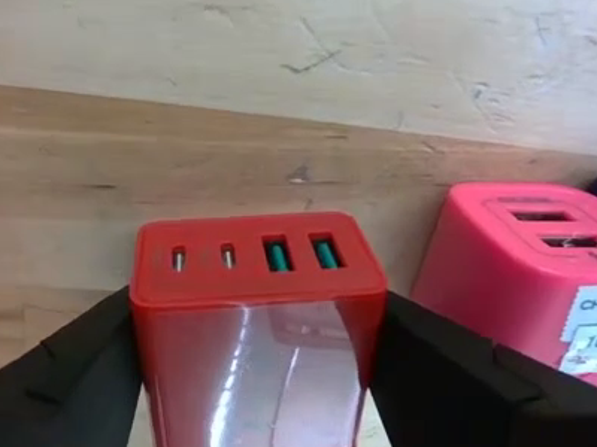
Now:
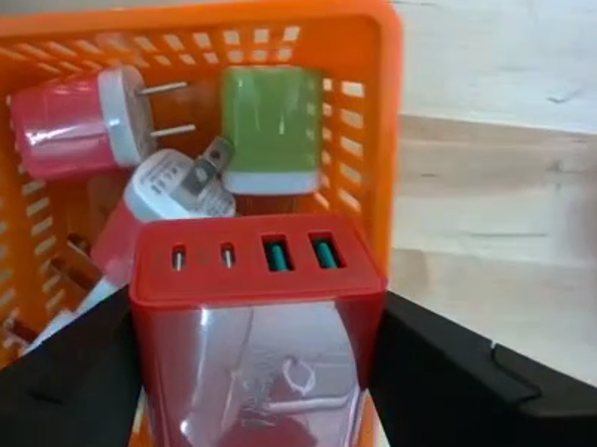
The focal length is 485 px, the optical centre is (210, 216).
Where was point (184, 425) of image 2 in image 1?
moved
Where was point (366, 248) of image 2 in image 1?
moved
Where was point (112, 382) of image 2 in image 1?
on the gripper
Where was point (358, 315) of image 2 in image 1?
on the gripper
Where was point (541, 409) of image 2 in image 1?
on the gripper
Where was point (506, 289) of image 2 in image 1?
hidden
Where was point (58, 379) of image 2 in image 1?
on the gripper
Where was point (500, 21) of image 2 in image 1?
out of view
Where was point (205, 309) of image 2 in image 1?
moved
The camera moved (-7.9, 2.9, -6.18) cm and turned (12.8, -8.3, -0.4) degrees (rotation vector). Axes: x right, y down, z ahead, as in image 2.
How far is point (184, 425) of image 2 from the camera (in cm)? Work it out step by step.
Same point in image 1: it moved, so can't triangulate
Depth ~ 9.1 cm
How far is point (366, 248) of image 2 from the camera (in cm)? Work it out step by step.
Same point in image 1: it moved, so can't triangulate
Depth ~ 8.9 cm
